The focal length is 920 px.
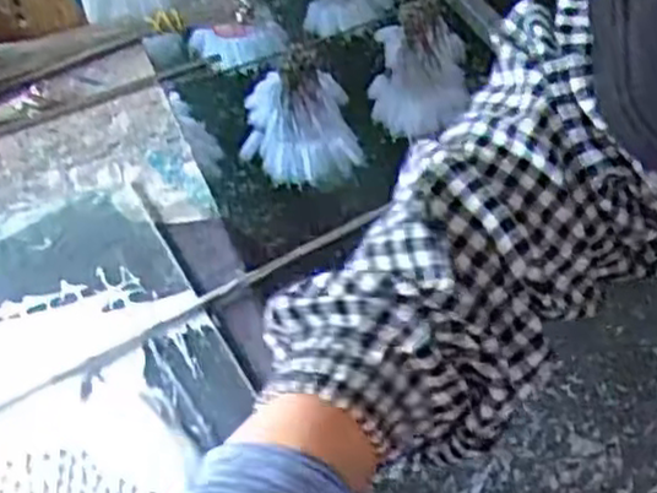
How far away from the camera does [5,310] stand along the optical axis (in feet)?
1.74

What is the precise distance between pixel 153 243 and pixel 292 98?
0.73 m

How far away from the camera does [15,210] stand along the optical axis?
0.59 metres

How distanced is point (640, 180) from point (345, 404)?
0.517ft

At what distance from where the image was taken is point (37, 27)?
703 mm

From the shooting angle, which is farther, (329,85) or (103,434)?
(329,85)

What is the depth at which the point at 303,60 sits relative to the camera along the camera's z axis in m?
1.31

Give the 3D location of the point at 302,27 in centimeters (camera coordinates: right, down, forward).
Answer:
(-4.6, -38.7, 162.8)

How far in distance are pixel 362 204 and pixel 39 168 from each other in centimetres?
91.9

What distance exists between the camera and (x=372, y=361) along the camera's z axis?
1.067 ft

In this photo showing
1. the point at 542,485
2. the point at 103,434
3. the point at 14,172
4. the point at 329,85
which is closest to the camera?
the point at 103,434

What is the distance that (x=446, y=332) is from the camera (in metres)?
0.33

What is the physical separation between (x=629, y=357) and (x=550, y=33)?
3.223ft

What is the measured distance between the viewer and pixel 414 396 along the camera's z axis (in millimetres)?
329

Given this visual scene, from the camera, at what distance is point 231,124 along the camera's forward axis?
1.71m

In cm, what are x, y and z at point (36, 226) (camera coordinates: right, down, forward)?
(-18.0, -1.2, 57.4)

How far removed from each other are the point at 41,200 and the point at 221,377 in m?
0.19

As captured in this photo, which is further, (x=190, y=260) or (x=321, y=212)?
(x=321, y=212)

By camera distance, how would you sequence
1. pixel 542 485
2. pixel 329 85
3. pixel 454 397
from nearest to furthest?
pixel 454 397 < pixel 542 485 < pixel 329 85

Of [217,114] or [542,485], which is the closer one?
[542,485]

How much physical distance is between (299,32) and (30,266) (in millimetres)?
1168

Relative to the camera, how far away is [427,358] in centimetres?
32.6

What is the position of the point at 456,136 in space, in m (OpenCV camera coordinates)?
(0.055, -0.047, 0.395)
